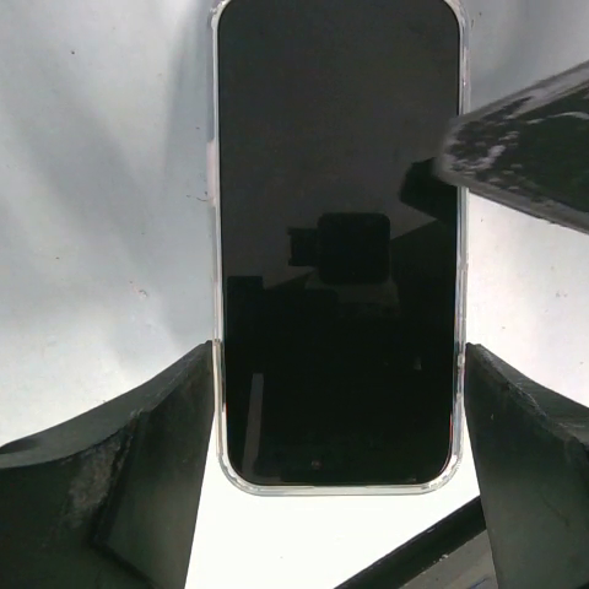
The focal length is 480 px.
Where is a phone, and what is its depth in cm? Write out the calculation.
Location: (339, 275)
Opposite edges: (217, 246), (464, 247)
Size in pixels = sqrt((464 - 217)**2 + (247 - 246)**2) = 247 px
Actual size ~ 7.1 cm
Distance from the camera = focal length * actual size / size in pixels = 480 * 7.1 / 247 = 13.8 cm
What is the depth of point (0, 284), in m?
0.15
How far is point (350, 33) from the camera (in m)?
0.13
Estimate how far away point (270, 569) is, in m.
0.27
